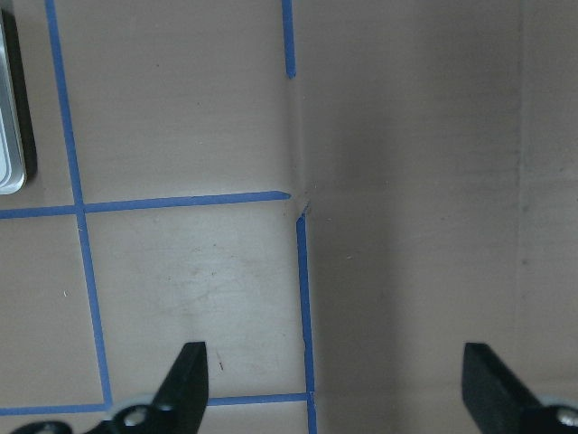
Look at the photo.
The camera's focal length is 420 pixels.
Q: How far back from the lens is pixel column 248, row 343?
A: 47.3 cm, roughly.
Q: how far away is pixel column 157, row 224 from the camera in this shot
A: About 45.2 cm from the camera.
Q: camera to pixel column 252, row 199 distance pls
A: Roughly 44.8 cm from the viewpoint.
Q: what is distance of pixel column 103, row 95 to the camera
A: Pixel column 103, row 95 sits about 43.1 cm away.
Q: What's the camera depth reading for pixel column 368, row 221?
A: Its depth is about 45.2 cm.
